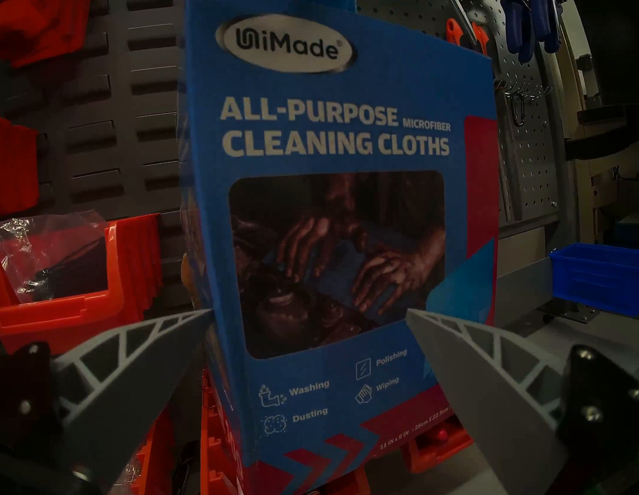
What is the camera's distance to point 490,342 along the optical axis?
0.256 ft

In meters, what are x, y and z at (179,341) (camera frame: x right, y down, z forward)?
(-0.044, 0.030, 0.087)

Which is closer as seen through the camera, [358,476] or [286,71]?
[286,71]

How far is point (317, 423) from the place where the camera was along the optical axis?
0.424ft

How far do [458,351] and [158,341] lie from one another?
3.33 inches

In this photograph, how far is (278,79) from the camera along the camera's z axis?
0.097 m

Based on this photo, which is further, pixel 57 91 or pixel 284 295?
pixel 57 91

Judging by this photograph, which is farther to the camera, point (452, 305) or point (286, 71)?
point (452, 305)

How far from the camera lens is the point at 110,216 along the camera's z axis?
10.50 inches

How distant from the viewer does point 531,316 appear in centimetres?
56.6

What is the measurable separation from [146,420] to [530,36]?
0.616 m

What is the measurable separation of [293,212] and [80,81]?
314 millimetres

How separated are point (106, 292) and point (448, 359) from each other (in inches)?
6.29

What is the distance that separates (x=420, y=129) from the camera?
0.435 feet

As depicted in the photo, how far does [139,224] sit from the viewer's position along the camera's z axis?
0.202 metres

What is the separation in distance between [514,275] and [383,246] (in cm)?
40.2

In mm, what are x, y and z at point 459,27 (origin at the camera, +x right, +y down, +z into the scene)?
(202, -312, 356)

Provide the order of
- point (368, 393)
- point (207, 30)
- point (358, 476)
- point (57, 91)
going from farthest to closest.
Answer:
point (57, 91)
point (358, 476)
point (368, 393)
point (207, 30)

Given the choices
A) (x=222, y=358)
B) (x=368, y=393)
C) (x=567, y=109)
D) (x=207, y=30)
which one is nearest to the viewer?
(x=207, y=30)

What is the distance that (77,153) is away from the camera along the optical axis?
249mm

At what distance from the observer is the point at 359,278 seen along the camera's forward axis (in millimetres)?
126

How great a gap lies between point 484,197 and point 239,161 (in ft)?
0.455

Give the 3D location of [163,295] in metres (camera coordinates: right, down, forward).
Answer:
(-0.165, 0.052, 0.292)
